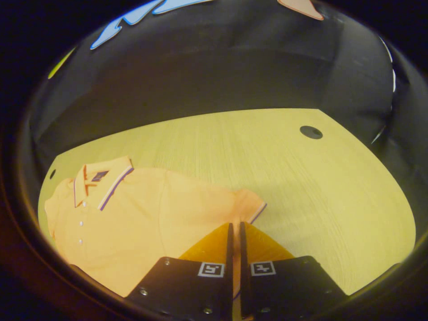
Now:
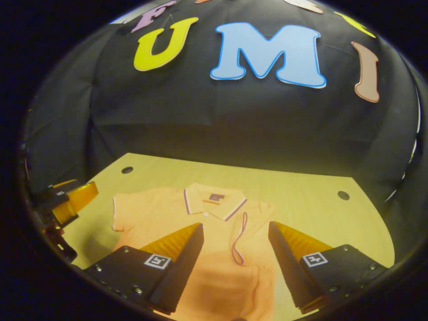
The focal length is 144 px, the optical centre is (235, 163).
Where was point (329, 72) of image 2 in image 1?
out of view
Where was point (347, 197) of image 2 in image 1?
[317, 135]
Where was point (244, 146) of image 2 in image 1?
[132, 95]
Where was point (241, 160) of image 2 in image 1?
[138, 116]
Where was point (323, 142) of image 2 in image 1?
[249, 56]
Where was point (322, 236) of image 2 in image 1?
[277, 225]
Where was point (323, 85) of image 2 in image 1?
out of view
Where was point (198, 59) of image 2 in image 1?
out of view
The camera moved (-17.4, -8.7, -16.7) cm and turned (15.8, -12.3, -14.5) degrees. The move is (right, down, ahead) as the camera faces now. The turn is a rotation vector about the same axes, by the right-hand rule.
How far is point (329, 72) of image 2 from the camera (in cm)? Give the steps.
Same point in image 1: out of view, so can't triangulate
Depth ≈ 27.9 cm
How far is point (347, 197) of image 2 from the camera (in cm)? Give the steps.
Same point in image 1: (317, 135)
Lens distortion: too large to triangulate
Depth ≈ 39.0 cm
